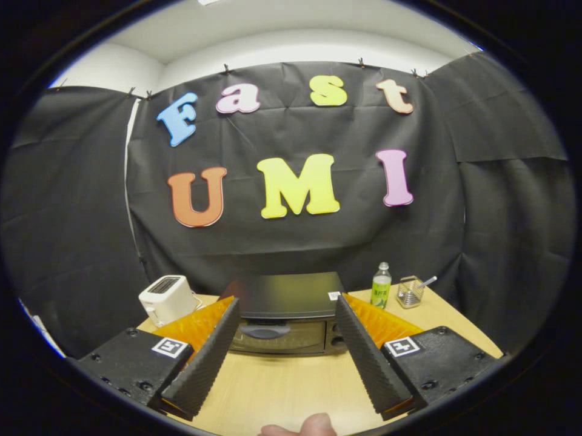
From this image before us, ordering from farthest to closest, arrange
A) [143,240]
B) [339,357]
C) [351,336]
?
[143,240] → [339,357] → [351,336]

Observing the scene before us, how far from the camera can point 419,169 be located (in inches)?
32.33

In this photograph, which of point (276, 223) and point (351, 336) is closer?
point (351, 336)

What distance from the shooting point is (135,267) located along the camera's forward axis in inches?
29.53

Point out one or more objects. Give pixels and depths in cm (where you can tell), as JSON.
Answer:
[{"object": "person", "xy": [314, 425]}, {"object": "pale wood-grain table", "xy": [284, 388]}, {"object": "dark handle", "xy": [265, 330], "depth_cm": 33.4}]

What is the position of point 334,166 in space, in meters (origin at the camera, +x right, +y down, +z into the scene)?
(0.196, -0.266, 0.841)

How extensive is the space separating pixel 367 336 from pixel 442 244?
3.613 feet

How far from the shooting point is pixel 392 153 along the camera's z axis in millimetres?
821

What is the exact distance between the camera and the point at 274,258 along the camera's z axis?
827mm

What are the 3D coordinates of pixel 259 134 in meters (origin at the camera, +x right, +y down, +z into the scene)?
(-0.146, -0.453, 0.831)

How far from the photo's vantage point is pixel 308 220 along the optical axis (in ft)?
2.764

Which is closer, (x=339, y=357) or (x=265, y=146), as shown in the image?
(x=339, y=357)

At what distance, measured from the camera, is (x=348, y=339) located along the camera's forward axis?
3.81 inches

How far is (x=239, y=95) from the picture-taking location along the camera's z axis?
2.670 feet

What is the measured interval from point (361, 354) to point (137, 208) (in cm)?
111.1

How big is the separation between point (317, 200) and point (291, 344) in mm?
654

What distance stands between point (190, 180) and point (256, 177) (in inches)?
12.87

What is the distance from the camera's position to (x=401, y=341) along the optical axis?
0.060 m
